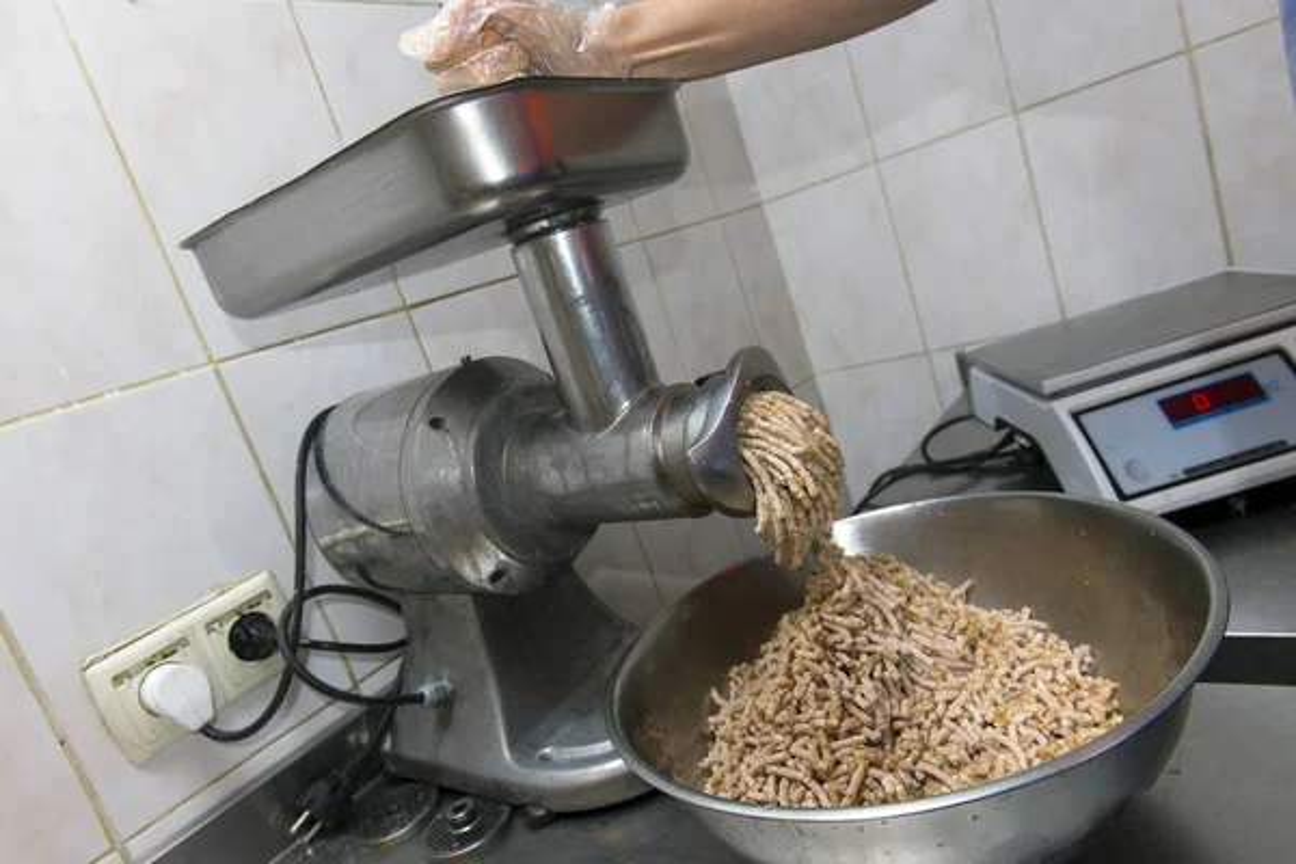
Could you estimate how far the grinder neck tube @ (586, 320) is from the camera?
[A] 10.7 inches
[B] 25.9 inches
[C] 16.7 inches
[D] 40.4 inches
Answer:
[B] 25.9 inches
From the viewpoint of this shot, is the bowl rim @ (973, 791) under 50 inches away?
[A] No
[B] Yes
Answer:
[B] Yes
Find the depth of the meat grinder @ (497, 424).
[A] 43.4 inches
[B] 27.8 inches
[C] 105.8 inches
[D] 67.7 inches
Answer:
[B] 27.8 inches
Tell me the distance from the camera to the point at (1152, 405).
[A] 48.0 inches
[B] 105.2 inches
[C] 32.4 inches
[D] 71.0 inches
Answer:
[C] 32.4 inches
